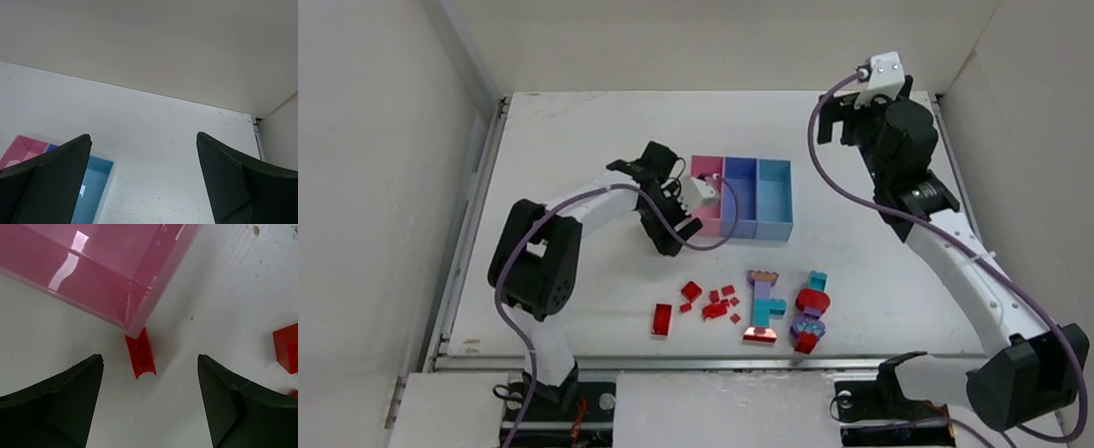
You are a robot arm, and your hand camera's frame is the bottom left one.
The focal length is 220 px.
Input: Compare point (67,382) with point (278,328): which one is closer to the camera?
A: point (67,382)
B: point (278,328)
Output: A
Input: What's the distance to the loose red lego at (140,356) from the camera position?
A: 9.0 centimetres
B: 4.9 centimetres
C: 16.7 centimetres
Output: C
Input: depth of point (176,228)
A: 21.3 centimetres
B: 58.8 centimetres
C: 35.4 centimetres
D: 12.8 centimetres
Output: D
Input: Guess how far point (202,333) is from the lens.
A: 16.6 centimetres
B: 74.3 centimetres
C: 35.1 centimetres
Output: A
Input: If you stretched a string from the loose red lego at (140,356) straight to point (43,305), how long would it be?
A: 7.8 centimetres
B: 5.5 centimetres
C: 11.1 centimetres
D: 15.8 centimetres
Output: A
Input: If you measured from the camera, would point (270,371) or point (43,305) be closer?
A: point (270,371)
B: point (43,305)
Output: B
